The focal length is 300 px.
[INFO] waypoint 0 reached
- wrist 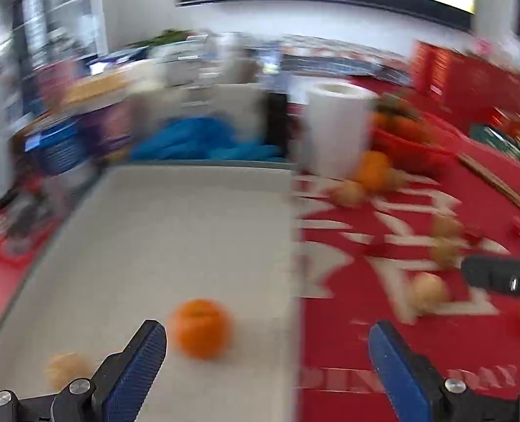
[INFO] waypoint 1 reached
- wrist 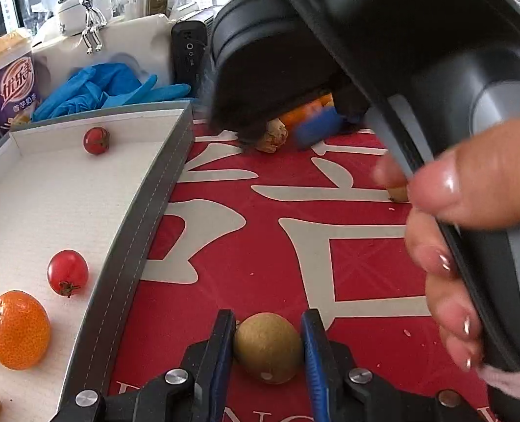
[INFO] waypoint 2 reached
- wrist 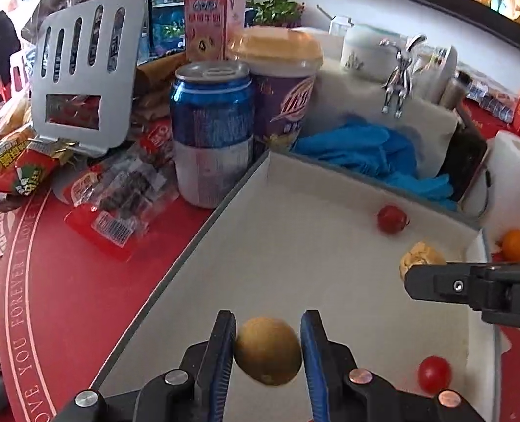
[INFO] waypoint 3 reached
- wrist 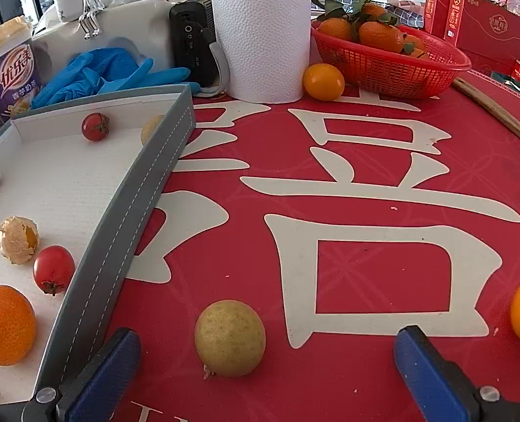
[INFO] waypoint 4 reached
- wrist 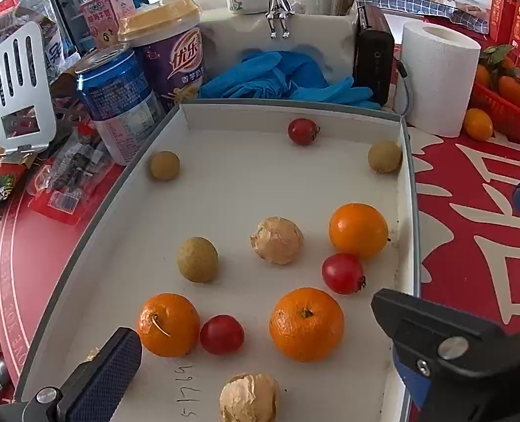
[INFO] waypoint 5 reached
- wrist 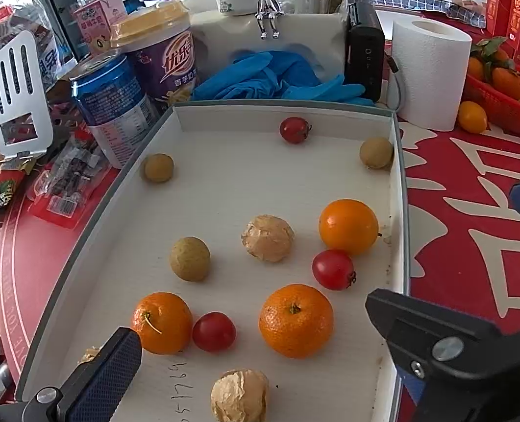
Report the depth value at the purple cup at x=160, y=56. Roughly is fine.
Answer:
About 0.24 meters.
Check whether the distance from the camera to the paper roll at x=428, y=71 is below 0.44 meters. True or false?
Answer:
true
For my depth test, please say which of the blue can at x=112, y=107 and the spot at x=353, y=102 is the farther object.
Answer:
The spot at x=353, y=102.
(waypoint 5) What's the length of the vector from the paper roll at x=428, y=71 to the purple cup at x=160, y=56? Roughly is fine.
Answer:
Somewhere around 0.24 meters.
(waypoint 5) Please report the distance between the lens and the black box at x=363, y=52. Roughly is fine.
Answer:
Estimated at 0.25 meters.
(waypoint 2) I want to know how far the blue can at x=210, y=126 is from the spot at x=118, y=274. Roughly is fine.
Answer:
0.12 meters
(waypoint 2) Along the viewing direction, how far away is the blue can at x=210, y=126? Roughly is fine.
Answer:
It's 0.20 meters away.
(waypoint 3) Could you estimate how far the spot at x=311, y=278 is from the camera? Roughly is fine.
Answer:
0.13 meters from the camera.
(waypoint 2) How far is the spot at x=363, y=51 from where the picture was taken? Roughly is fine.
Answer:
Close to 0.23 meters.
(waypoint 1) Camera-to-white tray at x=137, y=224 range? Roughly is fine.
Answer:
The white tray at x=137, y=224 sits about 0.14 meters away.
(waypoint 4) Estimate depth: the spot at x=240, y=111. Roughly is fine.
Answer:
Looks like 0.27 meters.
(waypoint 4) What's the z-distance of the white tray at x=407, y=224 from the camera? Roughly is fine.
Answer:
About 0.17 meters.
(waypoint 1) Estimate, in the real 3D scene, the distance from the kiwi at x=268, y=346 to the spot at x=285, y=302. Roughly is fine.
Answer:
0.04 meters or so.
